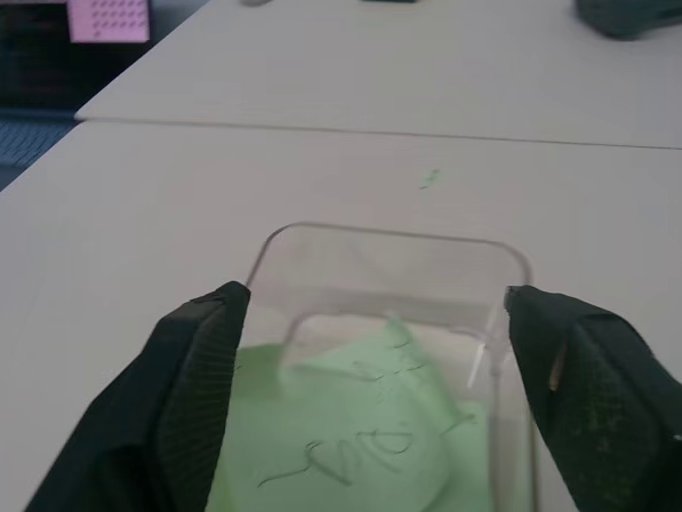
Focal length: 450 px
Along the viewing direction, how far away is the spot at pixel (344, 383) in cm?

17.9 cm

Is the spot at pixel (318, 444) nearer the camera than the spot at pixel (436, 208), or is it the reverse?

The spot at pixel (318, 444)

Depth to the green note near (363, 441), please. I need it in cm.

16.2 cm

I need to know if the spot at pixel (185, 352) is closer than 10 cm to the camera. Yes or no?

Yes

